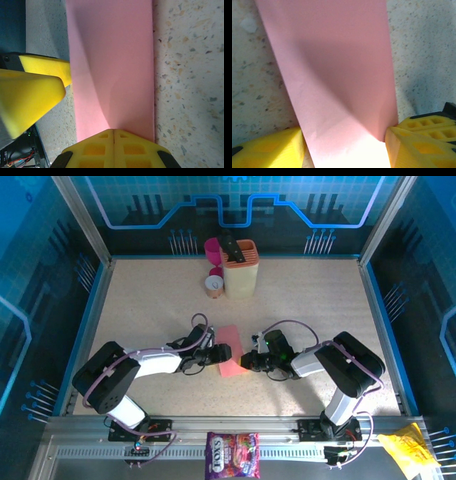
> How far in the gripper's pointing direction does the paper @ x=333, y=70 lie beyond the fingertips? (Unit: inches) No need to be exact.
Around 1 inch.
